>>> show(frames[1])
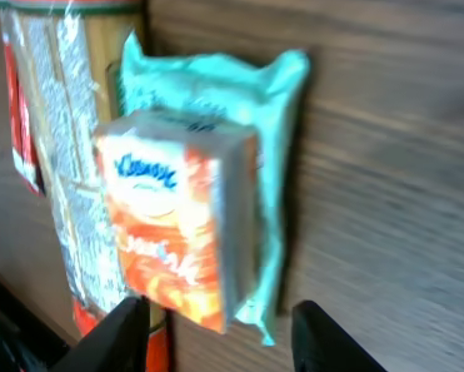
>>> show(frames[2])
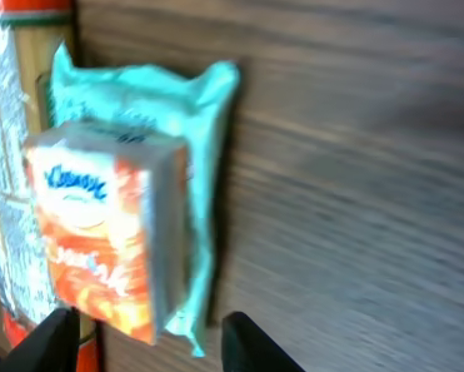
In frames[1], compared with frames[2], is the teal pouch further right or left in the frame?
right
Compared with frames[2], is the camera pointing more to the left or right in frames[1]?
left
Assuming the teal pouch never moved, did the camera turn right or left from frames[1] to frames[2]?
right
